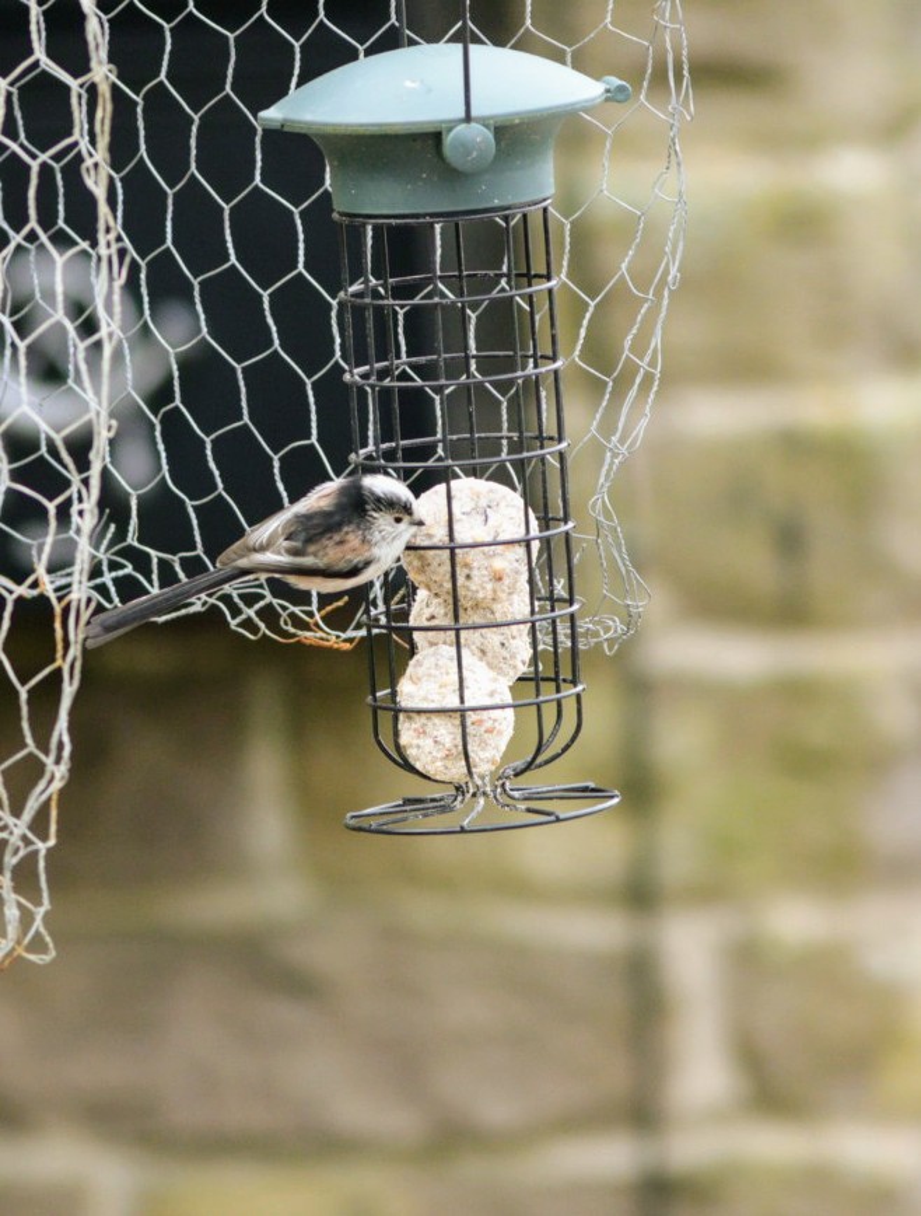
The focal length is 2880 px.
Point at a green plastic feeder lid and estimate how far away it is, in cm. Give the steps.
Position in the image: (430, 132)
Endpoints: (265, 126), (629, 93)
Apparent span = √((629 - 265)² + (126 - 93)²) = 365 px
True span ≈ 15.2 cm
Distance from the camera = focal length · true span / apparent span = 2880 · 15.2 / 365 = 119.9 cm
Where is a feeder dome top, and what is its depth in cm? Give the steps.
Position in the image: (433, 93)
Endpoints: (259, 115), (603, 81)
Apparent span = √((603 - 259)² + (115 - 81)²) = 346 px
True span ≈ 14.3 cm
Distance from the camera = focal length · true span / apparent span = 2880 · 14.3 / 346 = 119.0 cm
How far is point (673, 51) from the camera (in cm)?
148.0
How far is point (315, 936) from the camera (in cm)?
162.1
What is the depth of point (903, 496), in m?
1.56
